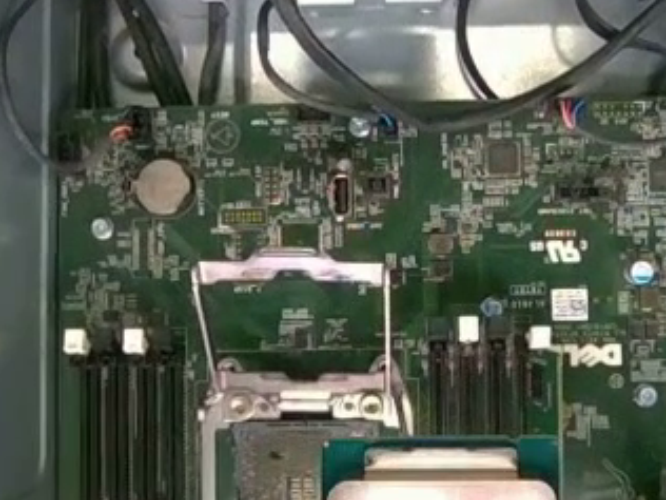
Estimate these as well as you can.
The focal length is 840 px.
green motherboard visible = yes
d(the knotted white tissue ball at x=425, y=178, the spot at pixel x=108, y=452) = knotted white tissue ball not found
